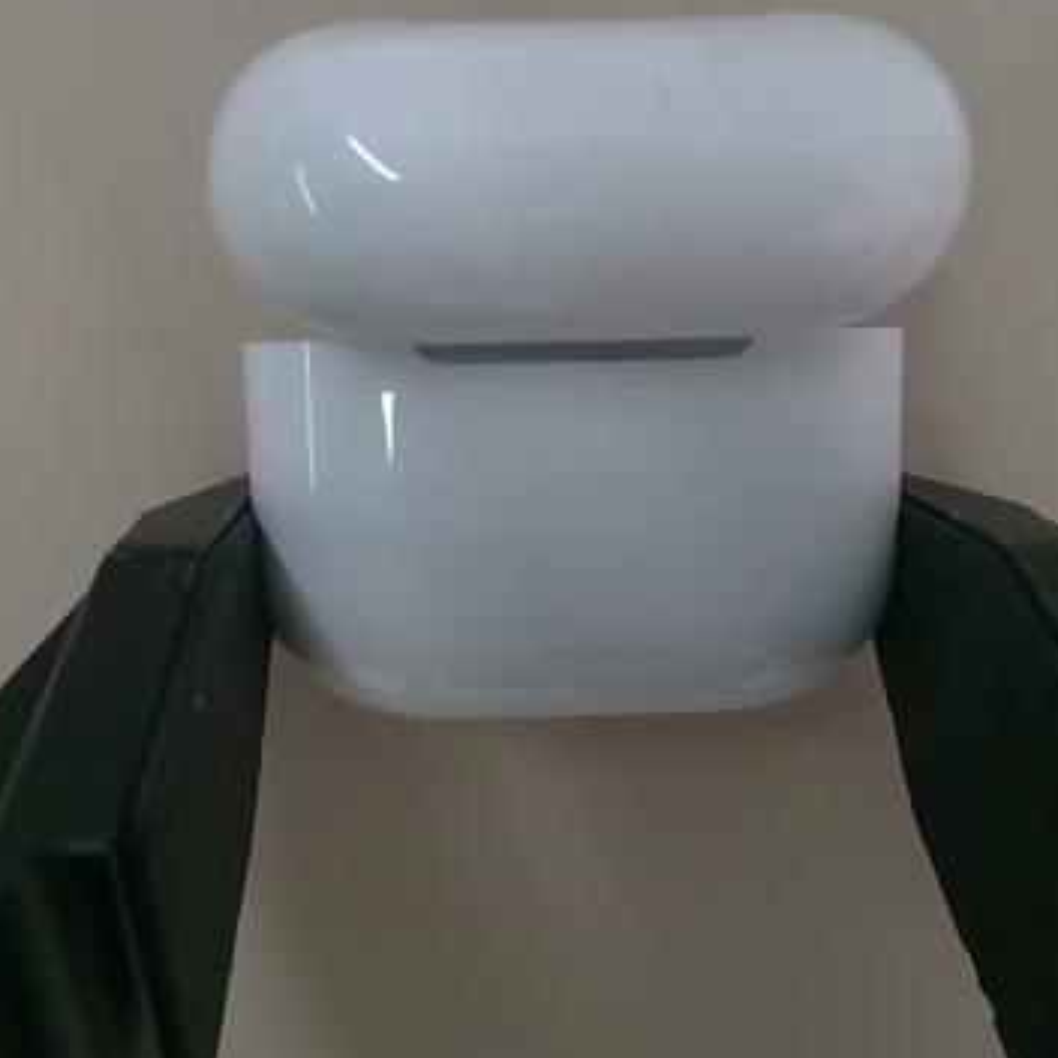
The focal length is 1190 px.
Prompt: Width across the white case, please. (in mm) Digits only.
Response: 47

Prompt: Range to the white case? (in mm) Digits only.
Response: 84

